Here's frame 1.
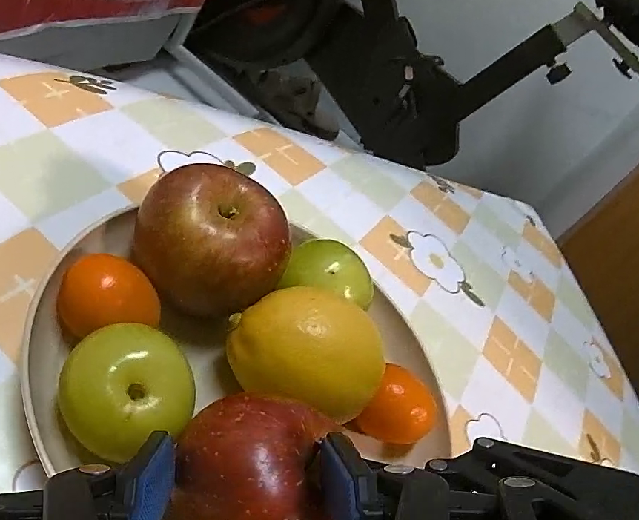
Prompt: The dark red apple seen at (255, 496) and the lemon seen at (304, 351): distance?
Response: 3.1 inches

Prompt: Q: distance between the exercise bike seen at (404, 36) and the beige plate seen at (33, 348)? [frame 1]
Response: 39.1 inches

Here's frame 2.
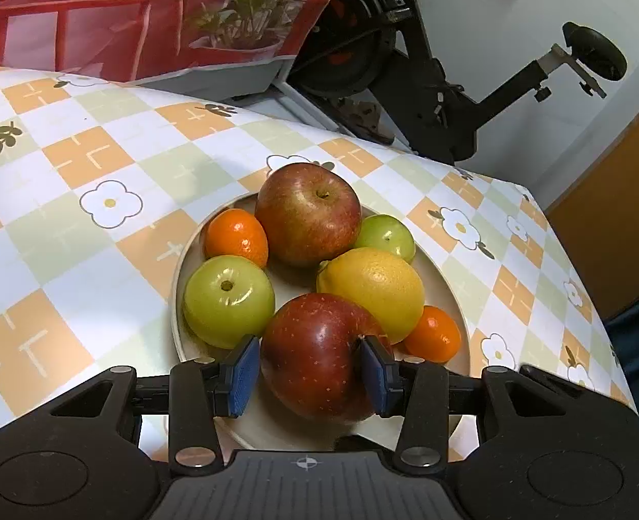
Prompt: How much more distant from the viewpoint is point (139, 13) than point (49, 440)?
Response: 21.4 inches

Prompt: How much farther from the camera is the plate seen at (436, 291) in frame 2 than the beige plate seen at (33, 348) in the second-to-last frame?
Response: 4.2 inches

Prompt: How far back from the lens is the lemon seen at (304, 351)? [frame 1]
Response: 8.1 inches

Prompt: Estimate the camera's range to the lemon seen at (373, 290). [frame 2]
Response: 8.1 inches

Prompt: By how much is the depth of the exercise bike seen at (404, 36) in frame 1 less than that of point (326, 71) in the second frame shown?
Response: 8.4 inches

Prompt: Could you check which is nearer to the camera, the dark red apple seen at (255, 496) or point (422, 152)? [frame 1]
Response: The dark red apple seen at (255, 496)

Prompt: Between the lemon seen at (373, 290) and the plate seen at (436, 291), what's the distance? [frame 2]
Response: 3.7 inches

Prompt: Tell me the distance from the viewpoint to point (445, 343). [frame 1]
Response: 13.7 inches

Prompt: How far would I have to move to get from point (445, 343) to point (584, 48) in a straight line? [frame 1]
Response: 46.4 inches

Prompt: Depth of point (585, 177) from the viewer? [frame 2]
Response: 26.1 inches

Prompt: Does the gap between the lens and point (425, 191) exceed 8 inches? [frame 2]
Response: Yes

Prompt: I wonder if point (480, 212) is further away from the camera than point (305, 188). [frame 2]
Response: Yes

